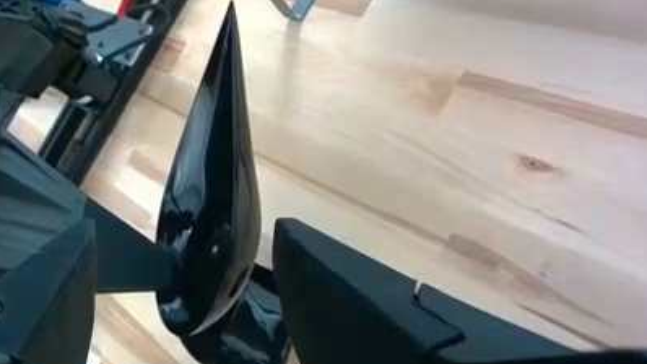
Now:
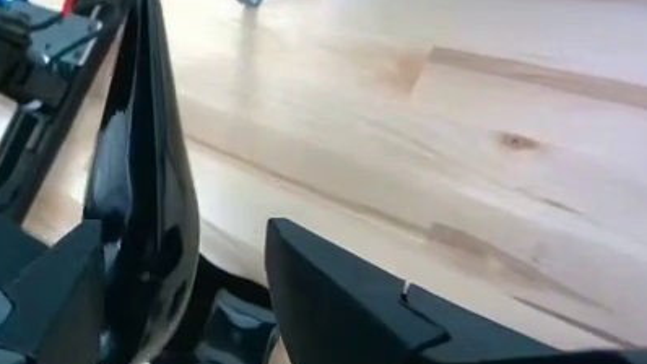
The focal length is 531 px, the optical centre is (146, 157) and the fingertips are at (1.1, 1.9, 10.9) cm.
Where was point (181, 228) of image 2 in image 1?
[248, 221]
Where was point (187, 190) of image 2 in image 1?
[253, 191]
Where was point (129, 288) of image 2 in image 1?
[198, 269]
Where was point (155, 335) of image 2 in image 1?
[217, 309]
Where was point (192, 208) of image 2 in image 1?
[257, 206]
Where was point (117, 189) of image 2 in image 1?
[192, 186]
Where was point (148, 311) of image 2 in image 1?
[218, 288]
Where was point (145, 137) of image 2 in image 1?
[223, 144]
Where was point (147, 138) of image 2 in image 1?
[225, 145]
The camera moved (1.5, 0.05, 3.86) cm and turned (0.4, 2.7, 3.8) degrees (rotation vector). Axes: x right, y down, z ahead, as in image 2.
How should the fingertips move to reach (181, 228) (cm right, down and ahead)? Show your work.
Same point in image 1: (248, 221)
Lens distortion: small
With the camera's turn undone = (248, 221) rotated by (-0.4, -2.7, -3.8) degrees = (226, 218)
Parallax in x = 226 - 181 = 45 px
Pixels from centre = 226 - 146 = 80 px
Depth = (focal length · move right - pixels from centre · move ahead) / parallax = (531 · 1.5 - 80 · 3.86) / 45 = (796.5 - 308.8) / 45 = 487.7 / 45 = 10.8 cm
Right of the camera = (x - centre x) · depth / focal length = (181 - 146) · 10.8 / 531 = 0.7 cm
Down from the camera = (y - centre y) · depth / focal length = (228 - 157) · 10.8 / 531 = 1.4 cm
Offset = (right, down, depth) - fingertips = (0.7, 1.4, 10.8) - (1.1, 1.9, 10.9) = (-0.4, -0.5, -0.1) cm
Between the fingers? yes
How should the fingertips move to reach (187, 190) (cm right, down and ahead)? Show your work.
Same point in image 1: (253, 191)
Lens distortion: small
With the camera's turn undone = (253, 191) rotated by (-0.4, -2.7, -3.8) degrees = (229, 188)
Parallax in x = 229 - 187 = 42 px
Pixels from centre = 229 - 146 = 83 px
Depth = (focal length · move right - pixels from centre · move ahead) / parallax = (531 · 1.5 - 83 · 3.86) / 42 = (796.5 - 320.38) / 42 = 476.12 / 42 = 11.3 cm
Right of the camera = (x - centre x) · depth / focal length = (187 - 146) · 11.3 / 531 = 0.9 cm
Down from the camera = (y - centre y) · depth / focal length = (190 - 157) · 11.3 / 531 = 0.7 cm
Offset = (right, down, depth) - fingertips = (0.9, 0.7, 11.3) - (1.1, 1.9, 10.9) = (-0.2, -1.2, 0.4) cm
Between the fingers? maybe
